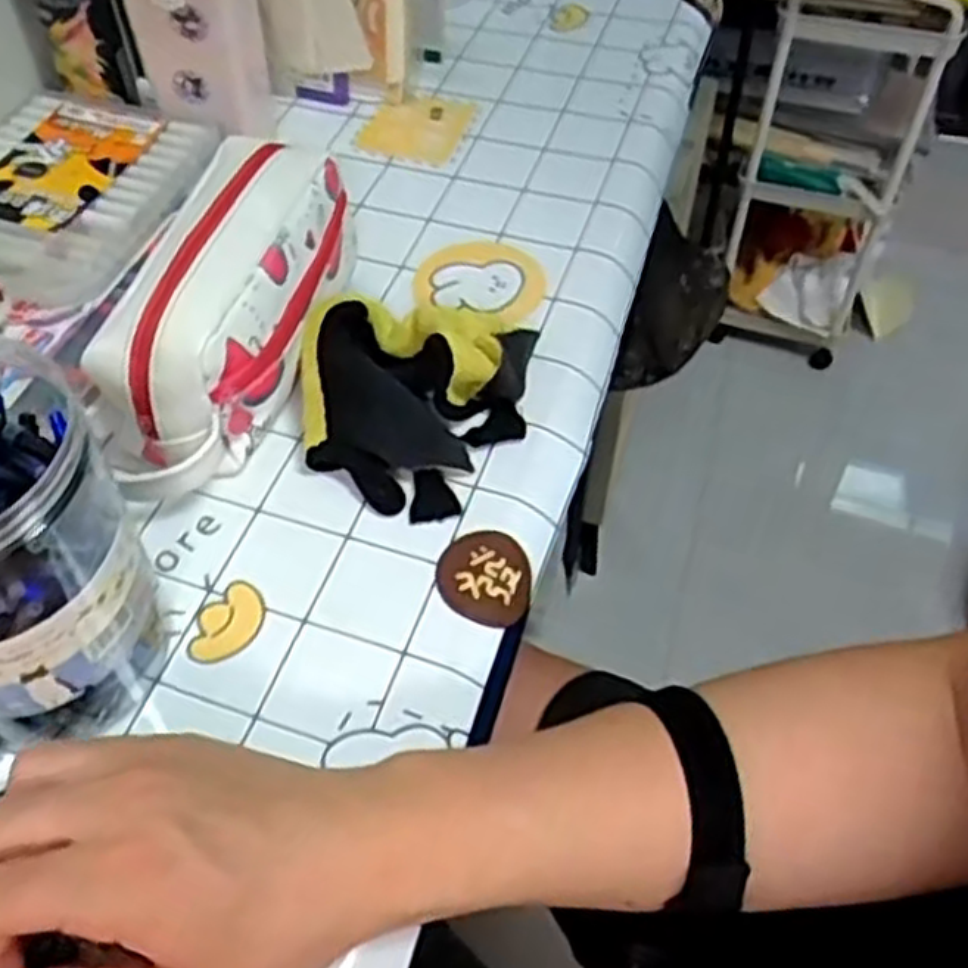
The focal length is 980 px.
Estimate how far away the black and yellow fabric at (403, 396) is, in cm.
50.6
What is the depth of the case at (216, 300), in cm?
51.2
